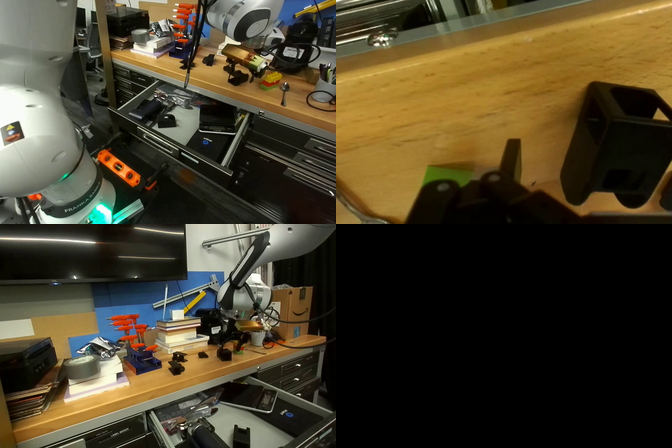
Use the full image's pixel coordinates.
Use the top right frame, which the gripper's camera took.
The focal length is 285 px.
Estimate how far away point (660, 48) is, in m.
0.17
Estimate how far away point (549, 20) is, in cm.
16.6
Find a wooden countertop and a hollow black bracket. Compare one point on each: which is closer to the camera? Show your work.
Wooden countertop: at (450, 116), depth ≈ 17.6 cm
Hollow black bracket: at (636, 147), depth ≈ 14.9 cm
Depths: 14.9 < 17.6
Closer to the camera: hollow black bracket
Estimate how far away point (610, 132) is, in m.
0.14
